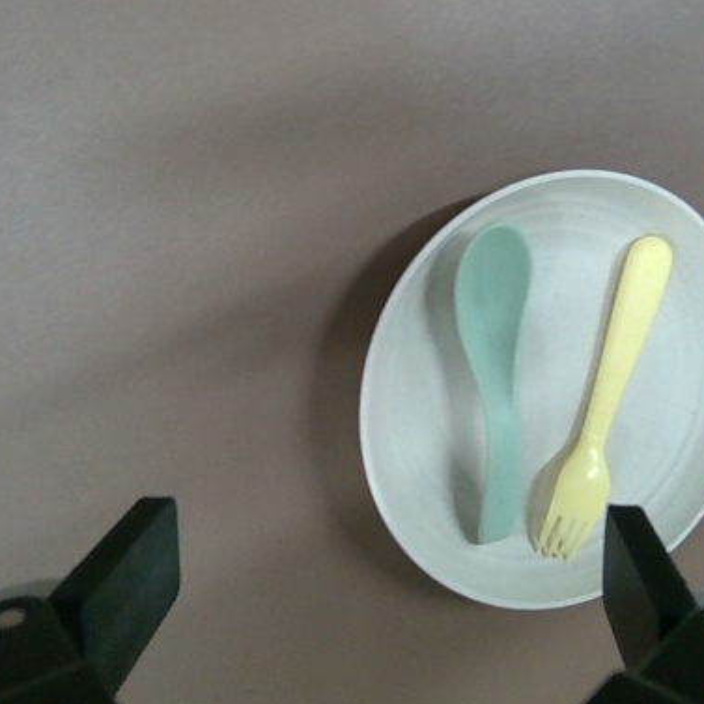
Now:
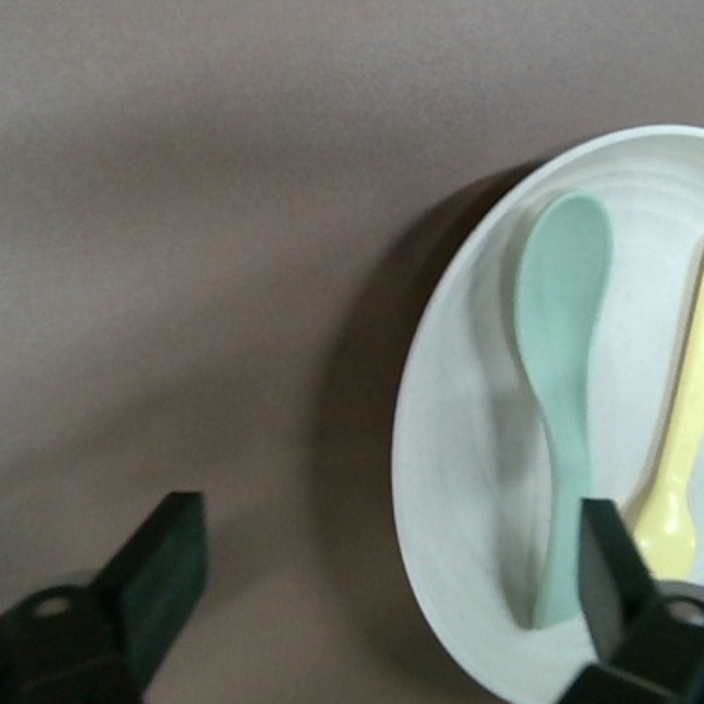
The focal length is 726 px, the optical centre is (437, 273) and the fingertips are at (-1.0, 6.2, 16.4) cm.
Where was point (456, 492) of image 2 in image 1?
[415, 439]
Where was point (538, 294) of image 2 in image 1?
[474, 297]
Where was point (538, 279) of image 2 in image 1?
[473, 286]
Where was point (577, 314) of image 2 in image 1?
[507, 312]
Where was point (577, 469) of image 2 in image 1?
[506, 428]
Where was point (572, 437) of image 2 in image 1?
[502, 405]
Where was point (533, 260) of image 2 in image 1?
[467, 272]
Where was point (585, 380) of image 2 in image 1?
[513, 363]
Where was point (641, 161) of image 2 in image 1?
[563, 194]
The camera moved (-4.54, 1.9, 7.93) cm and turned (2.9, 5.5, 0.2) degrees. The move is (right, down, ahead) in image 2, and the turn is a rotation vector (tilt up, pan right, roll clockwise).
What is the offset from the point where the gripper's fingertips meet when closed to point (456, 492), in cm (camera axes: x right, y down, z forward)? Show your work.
Match in image 1: (415, 439)
Lens distortion: small
Corrected for the turn = (415, 439) rotated by (-2.9, -5.5, -0.2) degrees = (345, 480)
Parallax in x = 345 - 456 = -111 px
Pixels from centre = 345 - 437 = -92 px
Depth = (focal length * move right - pixels from centre * move ahead) / parallax = (726 * (-4.54) - (-92) * 7.93) / (-111) = (-3296.04 - (-729.56)) / (-111) = -2566.48 / (-111) = 23.1 cm
Right of the camera = (x - centre x) * depth / focal length = (456 - 437) * 23.1 / 726 = 0.6 cm
Down from the camera = (y - centre y) * depth / focal length = (492 - 273) * 23.1 / 726 = 7.0 cm
Offset = (right, down, depth) - fingertips = (0.6, 7.0, 23.1) - (-1.0, 6.2, 16.4) = (1.6, 0.8, 6.7) cm
If I closed now, would that point be between the fingertips? no
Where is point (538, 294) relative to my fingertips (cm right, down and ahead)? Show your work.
Match in image 1: (474, 297)
Lens distortion: small
Corrected for the turn = (474, 297) rotated by (-2.9, -5.5, -0.2) degrees = (404, 334)
Parallax in x = 404 - 538 = -134 px
Pixels from centre = 404 - 437 = -33 px
Depth = (focal length * move right - pixels from centre * move ahead) / parallax = (726 * (-4.54) - (-33) * 7.93) / (-134) = (-3296.04 - (-261.69)) / (-134) = -3034.35 / (-134) = 22.6 cm
Right of the camera = (x - centre x) * depth / focal length = (538 - 437) * 22.6 / 726 = 3.1 cm
Down from the camera = (y - centre y) * depth / focal length = (294 - 273) * 22.6 / 726 = 0.7 cm
Offset = (right, down, depth) - fingertips = (3.1, 0.7, 22.6) - (-1.0, 6.2, 16.4) = (4.1, -5.5, 6.2) cm
If I closed now, would that point be between the fingertips? no
